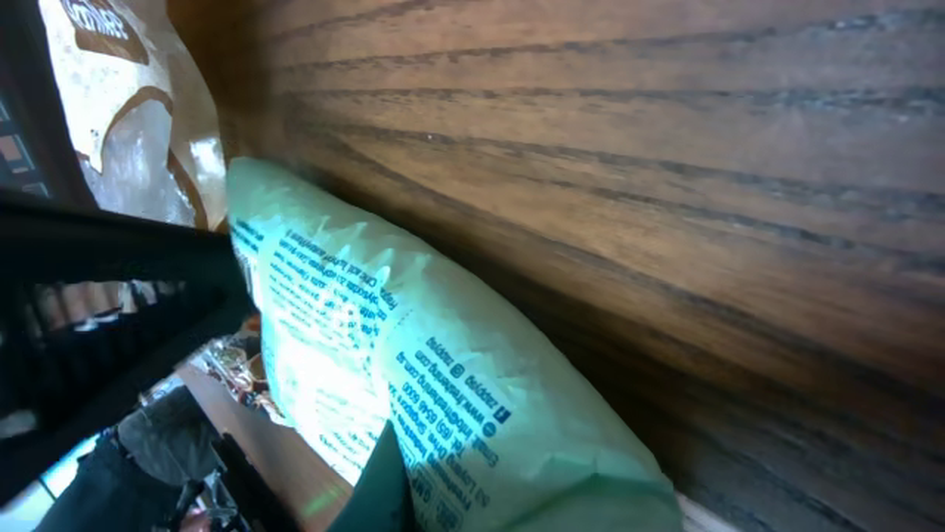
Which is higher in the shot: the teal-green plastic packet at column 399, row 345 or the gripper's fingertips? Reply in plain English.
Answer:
In the shot, the teal-green plastic packet at column 399, row 345 appears higher than the gripper's fingertips.
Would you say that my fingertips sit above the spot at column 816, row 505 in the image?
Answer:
Yes.
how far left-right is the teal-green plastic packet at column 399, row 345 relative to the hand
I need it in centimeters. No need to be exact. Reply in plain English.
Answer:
For the fingers to line up with the teal-green plastic packet at column 399, row 345, the hand should shift 1 cm to the left.
